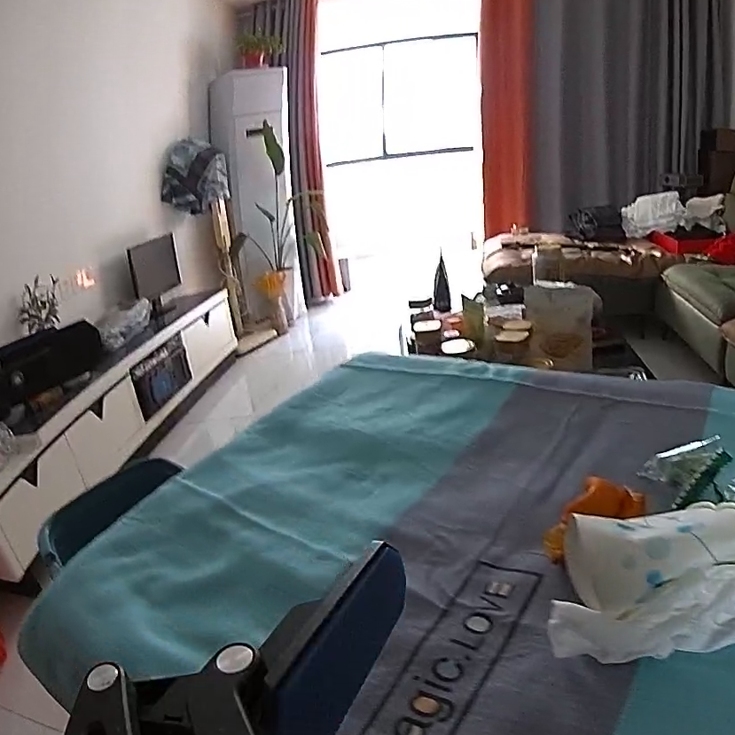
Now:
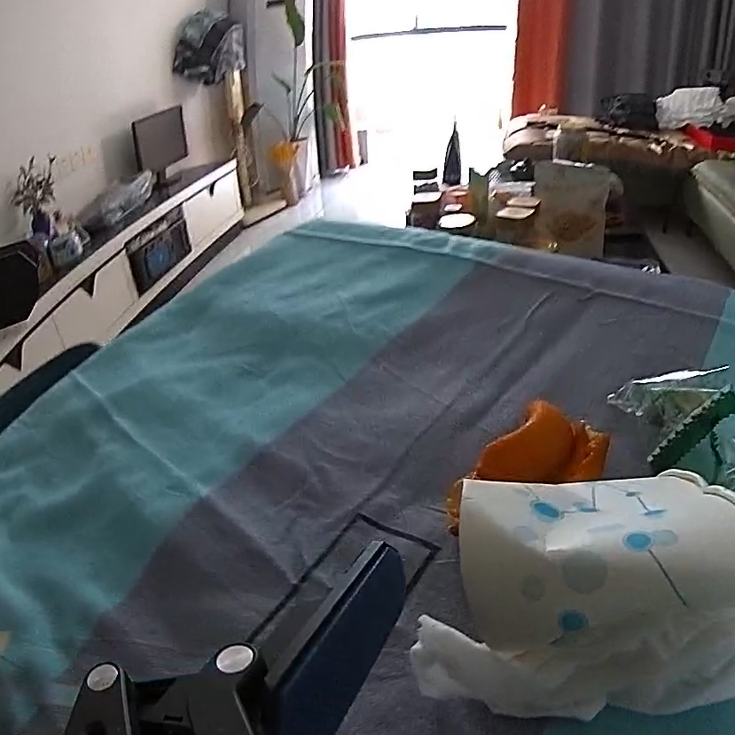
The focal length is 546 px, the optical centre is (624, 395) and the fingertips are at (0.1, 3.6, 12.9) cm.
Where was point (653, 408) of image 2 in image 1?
[672, 474]
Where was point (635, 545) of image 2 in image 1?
[683, 531]
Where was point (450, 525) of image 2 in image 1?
[552, 558]
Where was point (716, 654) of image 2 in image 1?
out of view
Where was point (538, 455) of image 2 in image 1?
[602, 508]
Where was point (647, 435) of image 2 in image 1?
[670, 493]
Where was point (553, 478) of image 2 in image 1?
[618, 518]
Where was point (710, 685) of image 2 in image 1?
out of view
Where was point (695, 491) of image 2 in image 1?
[711, 511]
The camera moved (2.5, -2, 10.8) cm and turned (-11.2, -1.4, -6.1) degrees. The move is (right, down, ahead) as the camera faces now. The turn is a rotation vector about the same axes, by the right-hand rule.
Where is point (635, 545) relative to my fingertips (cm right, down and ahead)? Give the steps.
In image 1: (683, 531)
Lens distortion: small
Without the rotation = (683, 531) rotated by (11.2, 1.4, 6.1) degrees = (686, 428)
Parallax in y = 428 - 545 = -117 px
Pixels from centre = 428 - 395 = 33 px
Depth = (focal length * move down - pixels from centre * move ahead) / parallax = (546 * (-2) - 33 * 10.8) / (-117) = (-1092 - 356.4) / (-117) = -1448.4 / (-117) = 12.4 cm
Right of the camera = (x - centre x) * depth / focal length = (635 - 624) * 12.4 / 546 = 0.2 cm
Down from the camera = (y - centre y) * depth / focal length = (545 - 395) * 12.4 / 546 = 3.4 cm
Offset = (right, down, depth) - fingertips = (0.2, 3.4, 12.4) - (0.1, 3.6, 12.9) = (0.1, -0.2, -0.5) cm
Between the fingers? yes
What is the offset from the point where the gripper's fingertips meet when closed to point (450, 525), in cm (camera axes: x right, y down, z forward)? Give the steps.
In image 1: (552, 558)
Lens distortion: small
Without the rotation = (552, 558) rotated by (11.2, 1.4, 6.1) degrees = (557, 439)
Parallax in x = 557 - 450 = 107 px
Pixels from centre = 557 - 624 = -67 px
Depth = (focal length * move right - pixels from centre * move ahead) / parallax = (546 * 2.5 - (-67) * 10.8) / 107 = (1365 - (-723.6)) / 107 = 2088.6 / 107 = 19.5 cm
Right of the camera ~ -6.5 cm
Down from the camera ~ 4.9 cm
Offset = (right, down, depth) - fingertips = (-6.5, 4.9, 19.5) - (0.1, 3.6, 12.9) = (-6.6, 1.3, 6.6) cm
Between the fingers? no
